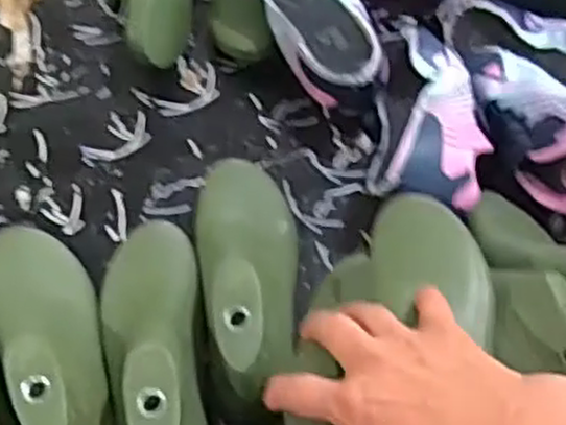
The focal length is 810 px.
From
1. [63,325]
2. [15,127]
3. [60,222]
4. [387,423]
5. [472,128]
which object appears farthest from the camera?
[15,127]

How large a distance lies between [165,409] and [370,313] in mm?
133

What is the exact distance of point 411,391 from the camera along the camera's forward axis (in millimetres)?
371

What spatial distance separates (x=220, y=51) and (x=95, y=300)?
29.6 centimetres

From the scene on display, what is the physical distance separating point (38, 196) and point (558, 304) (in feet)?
1.38

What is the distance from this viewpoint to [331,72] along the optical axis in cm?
65.5

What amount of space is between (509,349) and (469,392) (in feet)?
0.43

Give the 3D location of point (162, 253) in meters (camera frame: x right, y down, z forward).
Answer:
(-0.089, 0.030, 0.595)

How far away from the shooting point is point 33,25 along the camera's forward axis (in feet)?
2.66

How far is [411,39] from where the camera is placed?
2.263ft

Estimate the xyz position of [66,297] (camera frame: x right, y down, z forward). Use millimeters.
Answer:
(-152, 59, 568)

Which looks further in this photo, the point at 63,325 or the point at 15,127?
the point at 15,127

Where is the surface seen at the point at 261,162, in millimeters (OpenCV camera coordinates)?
(-18, -42, 685)

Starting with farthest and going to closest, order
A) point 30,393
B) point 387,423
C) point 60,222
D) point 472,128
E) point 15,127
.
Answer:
point 15,127 > point 60,222 > point 472,128 > point 30,393 > point 387,423

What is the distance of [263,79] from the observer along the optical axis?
74.5 centimetres

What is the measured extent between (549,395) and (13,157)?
51.7 centimetres

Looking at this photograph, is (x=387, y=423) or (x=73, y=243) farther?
(x=73, y=243)

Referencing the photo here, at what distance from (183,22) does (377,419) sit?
1.645ft

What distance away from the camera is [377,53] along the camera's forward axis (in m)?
0.65

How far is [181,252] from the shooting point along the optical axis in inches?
23.44

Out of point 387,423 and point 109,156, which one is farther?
point 109,156

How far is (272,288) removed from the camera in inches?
21.46

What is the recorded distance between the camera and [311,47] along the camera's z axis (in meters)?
0.67
